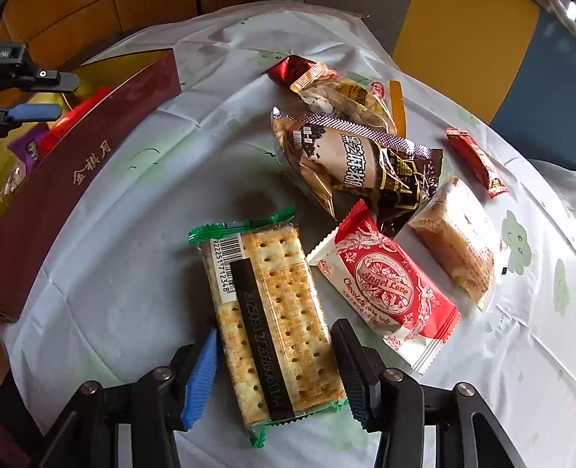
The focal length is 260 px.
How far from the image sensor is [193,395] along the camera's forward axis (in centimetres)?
6.4

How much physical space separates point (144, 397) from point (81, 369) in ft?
0.29

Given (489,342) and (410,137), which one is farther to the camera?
(410,137)

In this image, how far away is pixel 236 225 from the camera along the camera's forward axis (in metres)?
0.13

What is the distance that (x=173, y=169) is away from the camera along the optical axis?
170 millimetres

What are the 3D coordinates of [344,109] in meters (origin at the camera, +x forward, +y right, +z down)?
(0.176, 0.043, -0.095)

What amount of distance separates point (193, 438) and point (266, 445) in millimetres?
36

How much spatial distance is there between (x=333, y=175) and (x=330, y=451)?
0.14 meters

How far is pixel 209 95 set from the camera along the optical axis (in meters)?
0.21

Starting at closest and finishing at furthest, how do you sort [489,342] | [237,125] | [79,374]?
[79,374]
[489,342]
[237,125]

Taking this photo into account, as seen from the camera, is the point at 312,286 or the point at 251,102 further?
the point at 251,102

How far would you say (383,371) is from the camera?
72 mm

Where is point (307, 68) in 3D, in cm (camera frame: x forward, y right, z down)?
(21.5, 2.1, -16.4)

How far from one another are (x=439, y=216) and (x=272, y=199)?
4.06 inches

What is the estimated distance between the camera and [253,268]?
115 millimetres

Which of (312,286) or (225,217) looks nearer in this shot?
(312,286)

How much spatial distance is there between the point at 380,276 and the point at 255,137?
13.3 cm

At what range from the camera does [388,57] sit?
57.9cm

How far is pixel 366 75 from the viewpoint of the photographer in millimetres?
247

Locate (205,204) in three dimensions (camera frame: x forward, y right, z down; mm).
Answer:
(151, -50, -18)

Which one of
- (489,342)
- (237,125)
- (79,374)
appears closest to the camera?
(79,374)

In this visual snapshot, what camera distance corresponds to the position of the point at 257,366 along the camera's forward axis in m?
0.09

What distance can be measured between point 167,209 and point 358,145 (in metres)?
0.12
